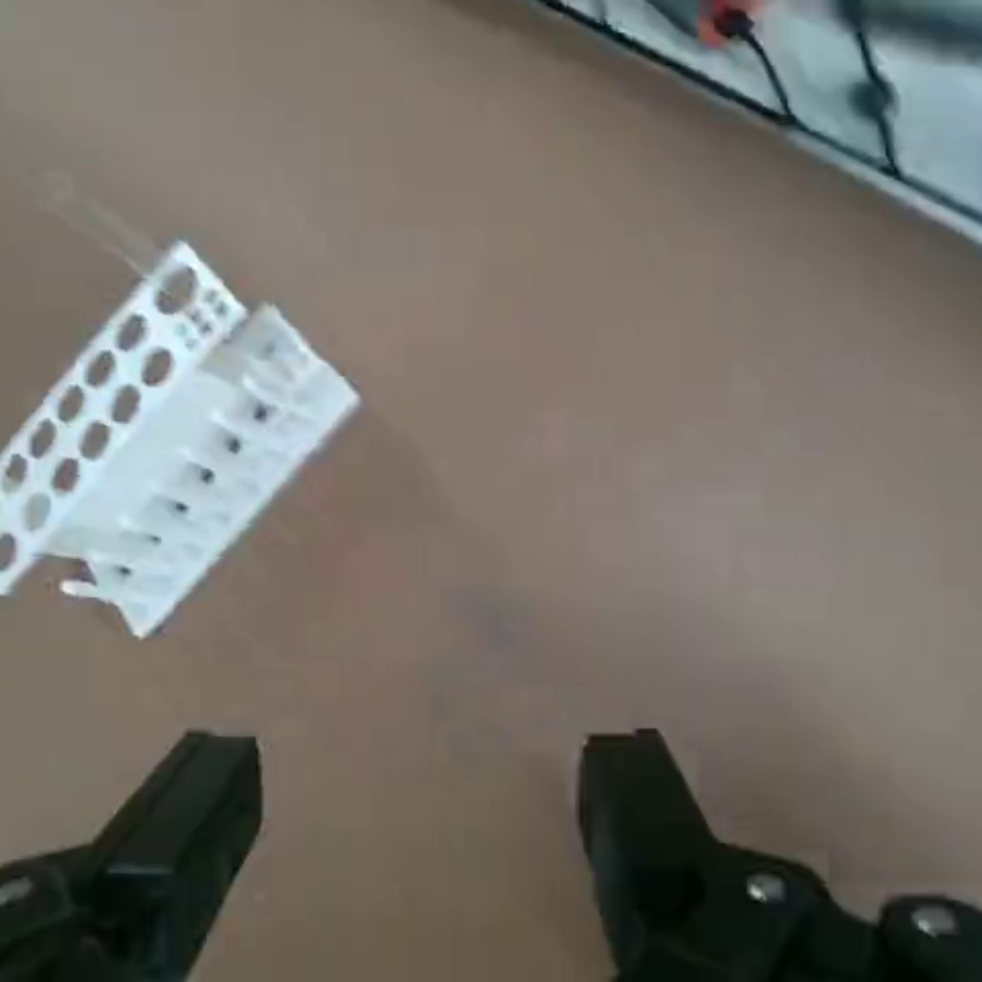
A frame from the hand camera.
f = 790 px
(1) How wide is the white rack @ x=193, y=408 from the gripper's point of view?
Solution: 14.1 centimeters
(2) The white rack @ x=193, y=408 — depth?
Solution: 47.7 centimeters
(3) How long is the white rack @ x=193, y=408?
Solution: 20.6 centimeters
